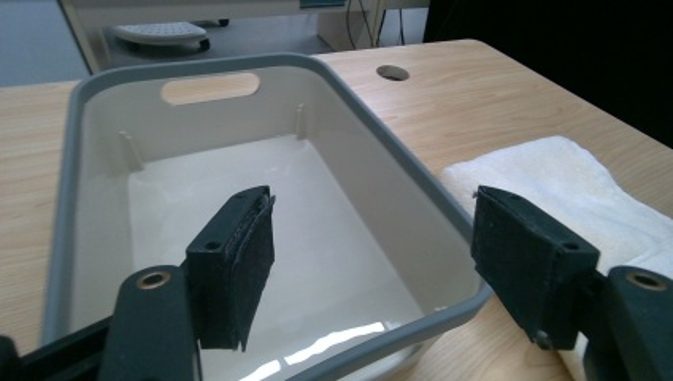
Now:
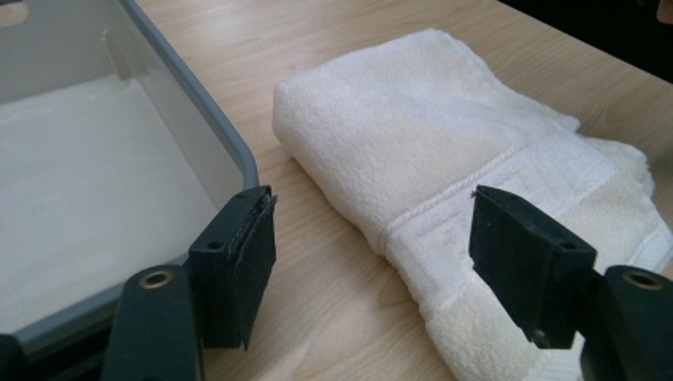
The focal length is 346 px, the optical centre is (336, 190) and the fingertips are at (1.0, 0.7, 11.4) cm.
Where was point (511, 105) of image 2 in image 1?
[635, 211]
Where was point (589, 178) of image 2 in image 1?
out of view
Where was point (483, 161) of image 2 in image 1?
[625, 259]
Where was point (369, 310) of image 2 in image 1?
[519, 366]
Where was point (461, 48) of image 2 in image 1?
[587, 156]
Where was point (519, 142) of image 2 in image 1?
[654, 247]
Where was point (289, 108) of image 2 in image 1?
[457, 190]
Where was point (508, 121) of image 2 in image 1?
[637, 226]
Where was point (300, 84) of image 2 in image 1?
[466, 172]
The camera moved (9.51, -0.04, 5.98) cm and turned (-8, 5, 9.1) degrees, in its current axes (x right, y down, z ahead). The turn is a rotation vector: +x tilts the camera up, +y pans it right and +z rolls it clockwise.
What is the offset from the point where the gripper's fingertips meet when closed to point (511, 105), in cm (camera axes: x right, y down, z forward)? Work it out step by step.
Same point in image 1: (635, 211)
Lens distortion: small
Without the rotation = (635, 211) rotated by (8, -5, -9.1) degrees = (584, 120)
Disparity in x = 584 − 511 = 73 px
Pixels from centre = 584 − 336 = 248 px
Depth = (focal length × move right − pixels from centre × move ahead) / disparity = (346 × 9.51 − 248 × 5.98) / 73 = (3290.46 − 1483.04) / 73 = 1807.42 / 73 = 24.8 cm
Right of the camera ≈ 12.7 cm
Down from the camera ≈ -6.2 cm
Offset = (right, down, depth) − fingertips = (12.7, -6.2, 24.8) − (1.0, 0.7, 11.4) = (11.7, -6.9, 13.4) cm
Between the fingers? no
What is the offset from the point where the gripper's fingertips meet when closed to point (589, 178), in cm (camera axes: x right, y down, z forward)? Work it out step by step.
Same point in image 1: out of view, so can't triangulate
Depth by eye ≈ 19.8 cm
Right of the camera ≈ 14.7 cm
Down from the camera ≈ -0.7 cm
Offset = (right, down, depth) − fingertips = (14.7, -0.7, 19.8) − (1.0, 0.7, 11.4) = (13.7, -1.4, 8.4) cm
Between the fingers? no
